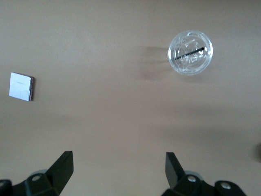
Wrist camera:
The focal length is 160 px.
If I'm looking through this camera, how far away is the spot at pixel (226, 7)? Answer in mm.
456 millimeters
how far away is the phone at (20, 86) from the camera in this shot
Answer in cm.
54.3 centimeters
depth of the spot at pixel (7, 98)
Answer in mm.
567 millimeters
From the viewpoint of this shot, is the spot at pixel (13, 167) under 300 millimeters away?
No
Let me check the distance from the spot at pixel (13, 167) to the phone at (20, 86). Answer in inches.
12.9 inches
